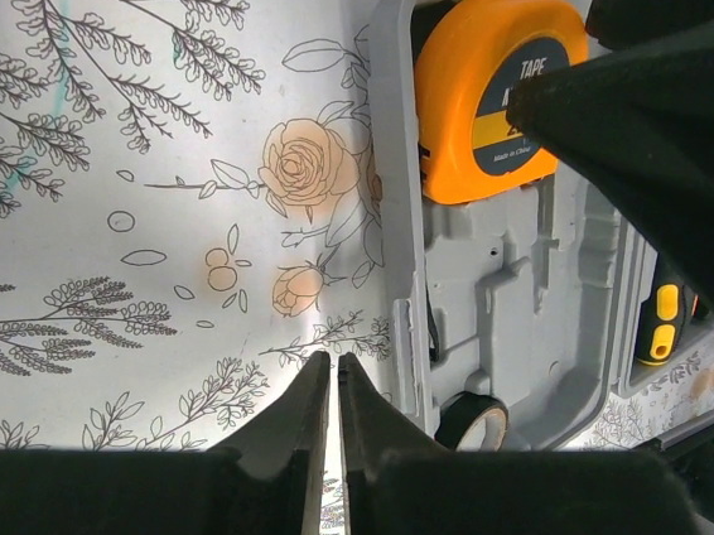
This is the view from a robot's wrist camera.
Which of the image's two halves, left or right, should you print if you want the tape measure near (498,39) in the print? right
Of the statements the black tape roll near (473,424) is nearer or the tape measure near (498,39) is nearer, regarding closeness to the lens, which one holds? the tape measure is nearer
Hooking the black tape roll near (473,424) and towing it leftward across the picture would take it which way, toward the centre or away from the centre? toward the centre
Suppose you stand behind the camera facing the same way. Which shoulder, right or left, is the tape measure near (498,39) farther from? left
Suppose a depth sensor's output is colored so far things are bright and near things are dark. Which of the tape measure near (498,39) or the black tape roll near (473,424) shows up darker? the tape measure
